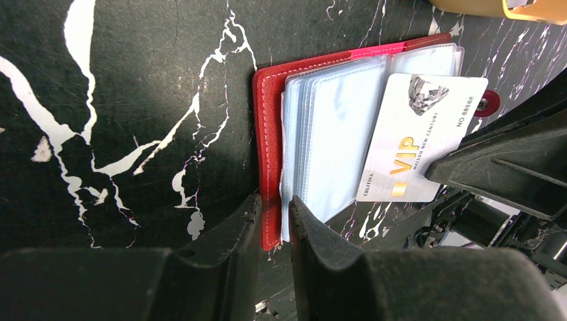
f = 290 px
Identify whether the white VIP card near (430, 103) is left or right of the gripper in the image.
right
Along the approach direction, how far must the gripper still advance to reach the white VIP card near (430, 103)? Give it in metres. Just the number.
0.043
